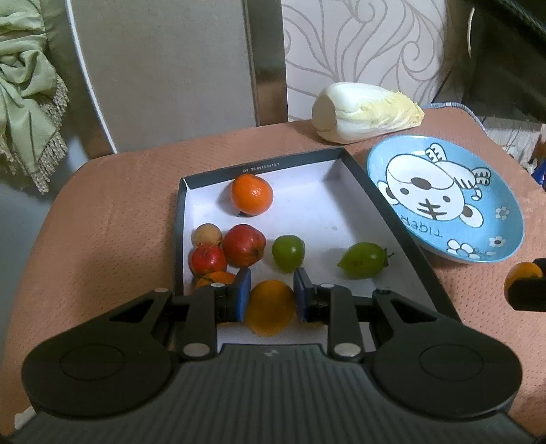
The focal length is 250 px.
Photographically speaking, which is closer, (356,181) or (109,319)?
(109,319)

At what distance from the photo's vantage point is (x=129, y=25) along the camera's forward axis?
26.6 cm

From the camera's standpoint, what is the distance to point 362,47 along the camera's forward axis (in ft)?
1.378

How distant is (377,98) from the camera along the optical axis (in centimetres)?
30.1

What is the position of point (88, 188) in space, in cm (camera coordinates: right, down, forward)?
(-28.9, -4.2, 32.3)

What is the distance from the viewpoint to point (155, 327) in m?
0.070

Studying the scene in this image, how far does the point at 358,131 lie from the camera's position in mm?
312

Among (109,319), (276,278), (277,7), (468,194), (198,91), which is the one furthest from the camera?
(198,91)

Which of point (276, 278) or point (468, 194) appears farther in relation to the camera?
point (468, 194)

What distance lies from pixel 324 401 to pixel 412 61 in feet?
2.124

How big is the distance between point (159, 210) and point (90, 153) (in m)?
0.283

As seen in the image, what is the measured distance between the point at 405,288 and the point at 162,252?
0.219 meters

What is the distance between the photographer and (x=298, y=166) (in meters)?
0.263

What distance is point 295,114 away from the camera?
0.509m

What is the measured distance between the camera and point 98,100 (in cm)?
33.8

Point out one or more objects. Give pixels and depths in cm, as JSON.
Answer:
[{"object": "white-lined box", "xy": [342, 191], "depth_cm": 26.4}, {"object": "round yellow-orange fruit", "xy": [270, 307], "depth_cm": 14.1}]

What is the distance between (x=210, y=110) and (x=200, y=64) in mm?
88

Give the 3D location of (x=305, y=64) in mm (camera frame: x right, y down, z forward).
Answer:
(62, -293, 433)
